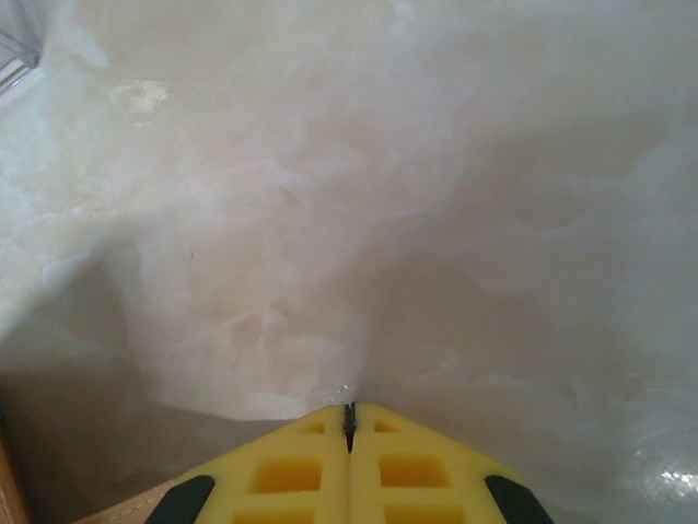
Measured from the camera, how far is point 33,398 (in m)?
0.133

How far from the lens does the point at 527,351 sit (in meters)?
0.083

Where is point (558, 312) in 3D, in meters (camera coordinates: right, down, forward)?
(0.039, 0.009, 0.080)

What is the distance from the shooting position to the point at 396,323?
9.1 cm

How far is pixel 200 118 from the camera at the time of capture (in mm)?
102

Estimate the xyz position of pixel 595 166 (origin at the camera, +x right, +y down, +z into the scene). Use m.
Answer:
(0.044, -0.017, 0.076)

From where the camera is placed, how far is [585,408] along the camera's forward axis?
0.080 metres

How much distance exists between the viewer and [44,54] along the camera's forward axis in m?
0.117

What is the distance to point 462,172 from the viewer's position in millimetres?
84

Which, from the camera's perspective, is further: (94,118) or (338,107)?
(94,118)

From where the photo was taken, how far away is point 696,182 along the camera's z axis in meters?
0.071

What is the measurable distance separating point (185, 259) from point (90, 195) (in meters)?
0.036

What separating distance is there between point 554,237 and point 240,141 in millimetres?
70

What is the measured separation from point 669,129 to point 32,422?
0.596ft

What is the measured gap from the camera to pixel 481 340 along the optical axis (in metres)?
0.085

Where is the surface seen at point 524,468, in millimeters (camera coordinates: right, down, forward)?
(35, 41, 85)

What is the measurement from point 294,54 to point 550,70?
0.169 ft

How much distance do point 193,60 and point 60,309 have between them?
8.1cm

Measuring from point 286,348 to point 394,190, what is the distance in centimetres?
4.4
